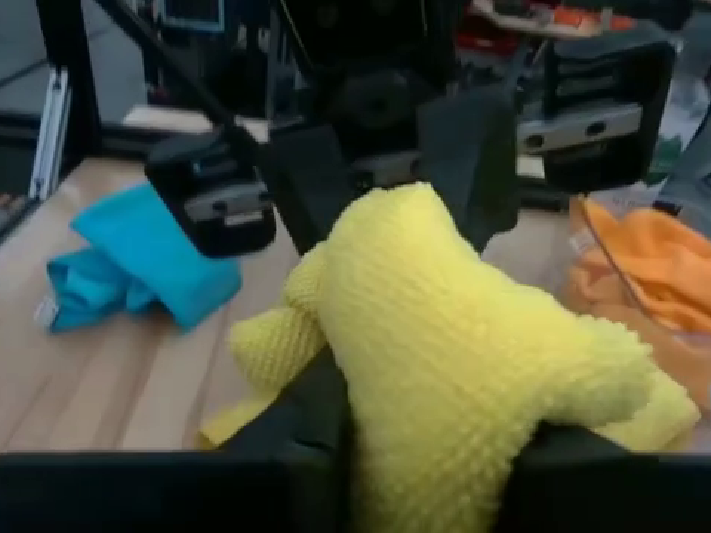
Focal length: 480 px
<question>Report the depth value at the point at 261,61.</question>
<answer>103.3 in</answer>
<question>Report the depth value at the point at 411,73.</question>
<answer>6.7 in</answer>
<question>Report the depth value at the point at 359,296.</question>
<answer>3.3 in</answer>
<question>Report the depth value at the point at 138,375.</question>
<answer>14.0 in</answer>
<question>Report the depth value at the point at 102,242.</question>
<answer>15.1 in</answer>
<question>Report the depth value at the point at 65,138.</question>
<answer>22.2 in</answer>
